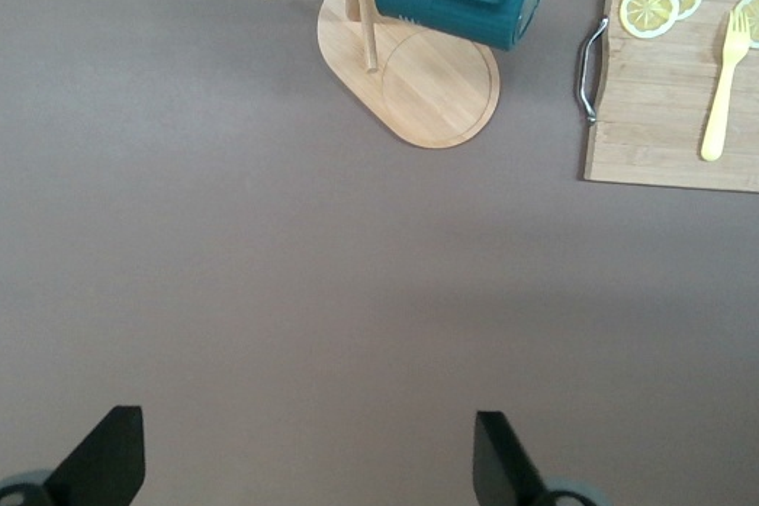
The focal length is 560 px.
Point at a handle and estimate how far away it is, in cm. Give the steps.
Pixel: (713, 144)
Endpoints: (709, 159), (733, 63)
Apparent size = √((733 − 709)² + (159 − 63)²) = 99 px
Real size ≈ 10.5 cm
Distance = focal length × real size ÷ apparent size = 560 × 10.5 ÷ 99 = 59.4 cm
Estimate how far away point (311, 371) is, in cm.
66.0
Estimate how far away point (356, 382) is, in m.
0.663
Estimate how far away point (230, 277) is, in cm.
64.3
